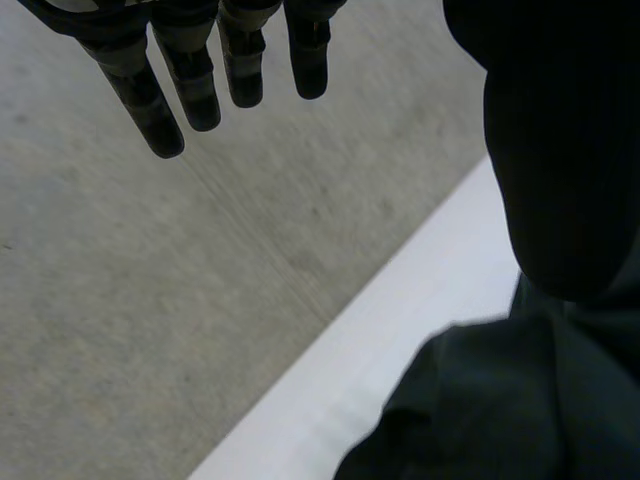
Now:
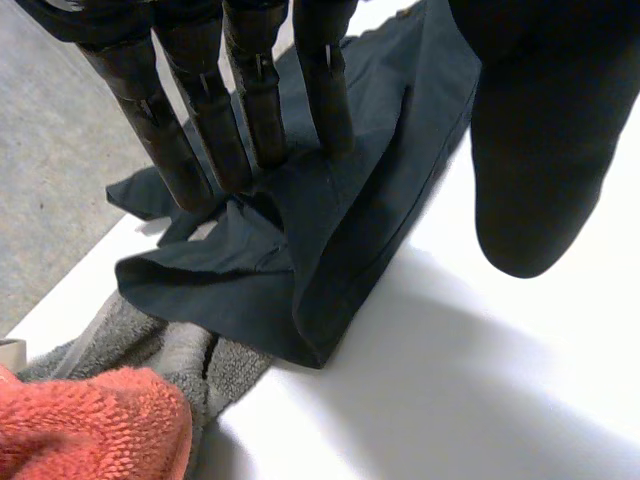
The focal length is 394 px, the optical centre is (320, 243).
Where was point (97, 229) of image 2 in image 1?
[240, 406]
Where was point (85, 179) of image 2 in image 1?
[235, 346]
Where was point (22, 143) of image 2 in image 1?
[179, 308]
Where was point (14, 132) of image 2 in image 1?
[174, 296]
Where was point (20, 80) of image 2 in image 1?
[188, 242]
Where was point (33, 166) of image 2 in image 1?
[186, 333]
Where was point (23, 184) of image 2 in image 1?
[173, 354]
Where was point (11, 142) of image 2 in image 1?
[169, 308]
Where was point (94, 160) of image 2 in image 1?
[246, 323]
